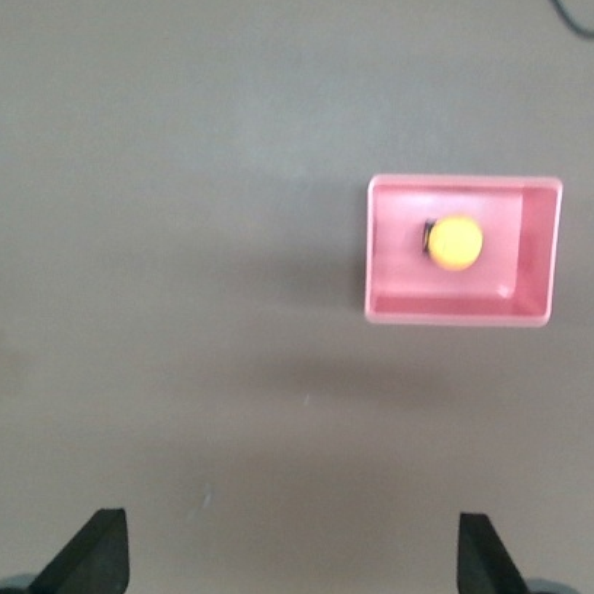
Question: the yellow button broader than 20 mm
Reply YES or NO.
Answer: YES

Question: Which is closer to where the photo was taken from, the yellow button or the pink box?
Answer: The yellow button

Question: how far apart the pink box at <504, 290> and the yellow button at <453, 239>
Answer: 115 mm

